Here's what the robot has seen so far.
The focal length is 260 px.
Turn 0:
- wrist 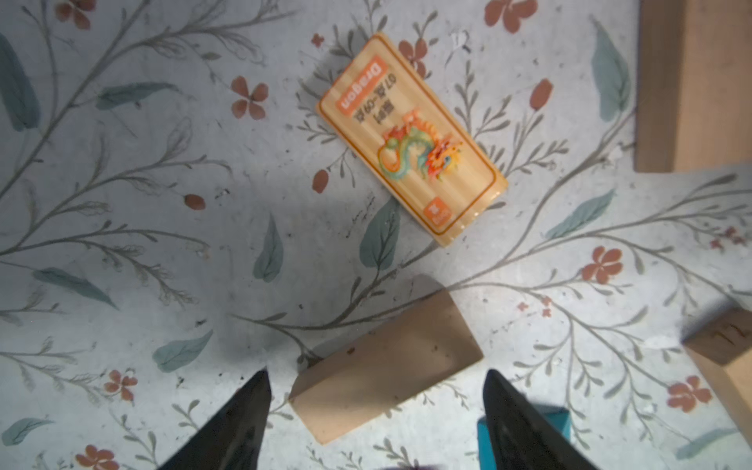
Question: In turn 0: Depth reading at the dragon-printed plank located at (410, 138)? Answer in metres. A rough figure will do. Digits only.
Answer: 0.08

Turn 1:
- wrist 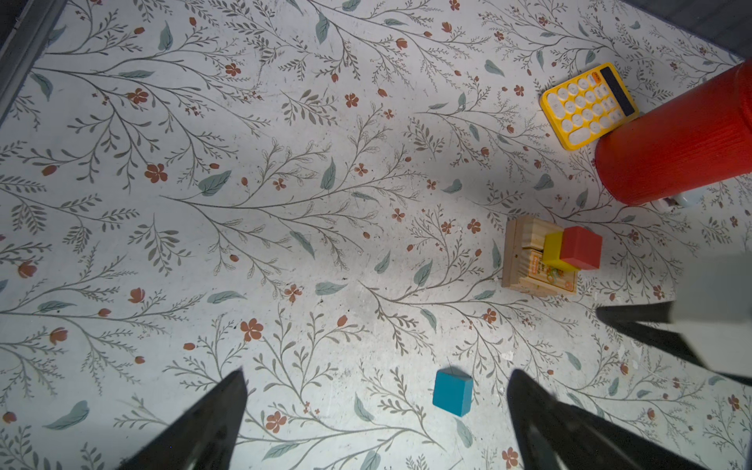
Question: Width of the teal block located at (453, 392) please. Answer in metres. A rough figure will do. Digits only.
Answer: 0.04

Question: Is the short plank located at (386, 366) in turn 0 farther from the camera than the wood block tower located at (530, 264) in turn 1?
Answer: No

